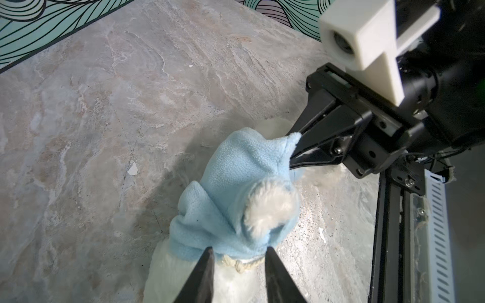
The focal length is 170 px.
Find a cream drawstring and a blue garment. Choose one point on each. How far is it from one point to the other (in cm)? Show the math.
Cream drawstring: pixel (241, 266), depth ~ 13.5 cm
Blue garment: pixel (250, 159), depth ~ 15.1 cm
Gap in the image plane ~ 7.9 cm
Depth gap = 15.1 - 13.5 = 1.6 cm
Total distance = sqrt(gap in the image plane**2 + depth gap**2) = sqrt(7.9**2 + 1.6**2) = 8.1 cm
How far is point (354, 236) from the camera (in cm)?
28.0
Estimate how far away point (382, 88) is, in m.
0.129
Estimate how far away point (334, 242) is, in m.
0.271
